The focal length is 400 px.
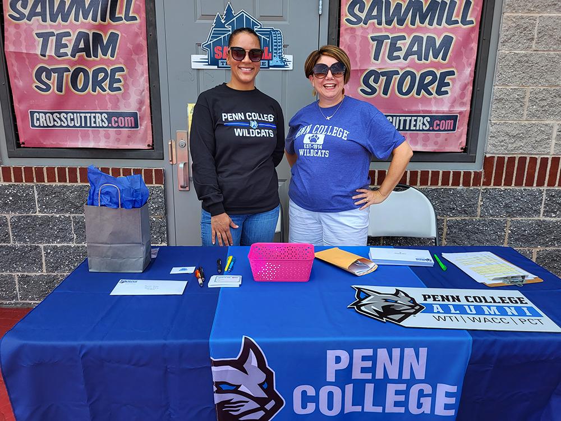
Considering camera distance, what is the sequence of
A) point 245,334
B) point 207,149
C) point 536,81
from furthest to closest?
point 536,81, point 207,149, point 245,334

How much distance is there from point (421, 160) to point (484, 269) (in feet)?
4.82

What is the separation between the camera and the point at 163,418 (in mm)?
1214

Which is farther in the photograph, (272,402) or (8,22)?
(8,22)

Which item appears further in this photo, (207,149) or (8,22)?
(8,22)

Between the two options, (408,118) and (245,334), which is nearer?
(245,334)

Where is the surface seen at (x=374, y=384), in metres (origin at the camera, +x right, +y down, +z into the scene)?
(0.28, 0.52, 1.20)

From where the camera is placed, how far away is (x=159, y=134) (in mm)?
2926

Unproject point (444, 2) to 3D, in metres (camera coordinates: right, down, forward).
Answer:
(1.10, -1.40, 2.70)

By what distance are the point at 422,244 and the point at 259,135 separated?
5.50 feet

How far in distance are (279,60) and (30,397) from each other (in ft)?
7.82

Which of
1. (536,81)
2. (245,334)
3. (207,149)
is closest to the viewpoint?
(245,334)

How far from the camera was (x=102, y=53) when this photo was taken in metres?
2.80

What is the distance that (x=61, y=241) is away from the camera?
3012 mm

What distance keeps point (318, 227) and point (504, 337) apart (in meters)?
1.16

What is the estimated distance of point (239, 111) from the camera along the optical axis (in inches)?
81.3

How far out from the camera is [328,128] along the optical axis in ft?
6.87

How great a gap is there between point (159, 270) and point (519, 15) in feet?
9.10

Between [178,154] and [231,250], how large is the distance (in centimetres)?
136

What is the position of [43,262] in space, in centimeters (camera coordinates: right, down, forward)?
(-180, 39, 304)

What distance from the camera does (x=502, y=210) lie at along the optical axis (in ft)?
9.59

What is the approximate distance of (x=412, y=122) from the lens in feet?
9.47

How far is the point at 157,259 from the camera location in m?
1.74
